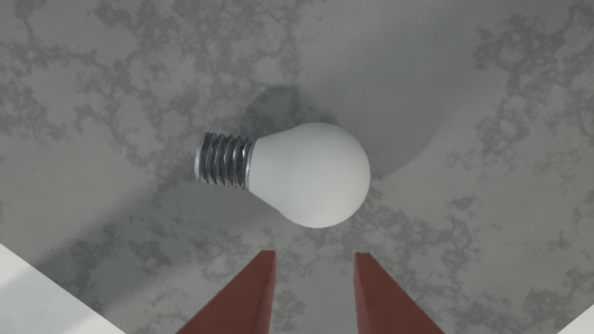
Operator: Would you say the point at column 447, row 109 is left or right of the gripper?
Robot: Right
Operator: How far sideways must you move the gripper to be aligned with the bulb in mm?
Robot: Left 11mm
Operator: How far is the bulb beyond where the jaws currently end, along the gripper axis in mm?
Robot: Roughly 99mm
